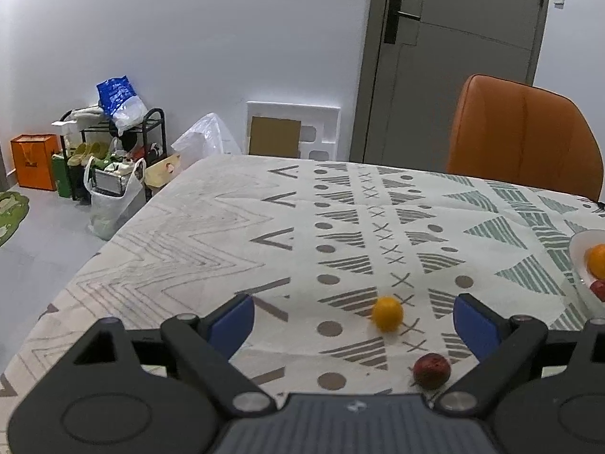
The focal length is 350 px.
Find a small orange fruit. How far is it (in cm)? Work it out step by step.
Location: (388, 314)
Edges: (387, 295), (387, 333)
Span in pixels = 333 - 295 = 38 px
Physical span ≈ 2.9 cm
Distance = focal length * physical span / span in pixels = 350 * 2.9 / 38 = 26.7 cm
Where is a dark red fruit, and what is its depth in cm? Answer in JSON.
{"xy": [431, 370], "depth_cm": 21.0}
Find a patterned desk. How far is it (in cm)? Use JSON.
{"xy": [216, 239], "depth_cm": 32.7}
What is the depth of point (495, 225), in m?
0.419
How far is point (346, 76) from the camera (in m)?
1.591
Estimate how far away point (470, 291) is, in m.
0.306
